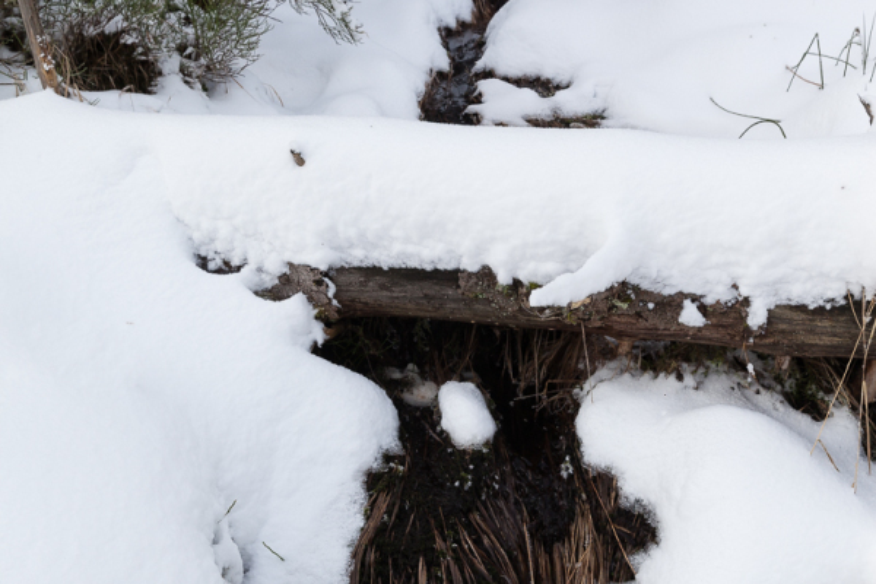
The photo places the fallen log near (x=581, y=314) at a depth of 1.31 m.
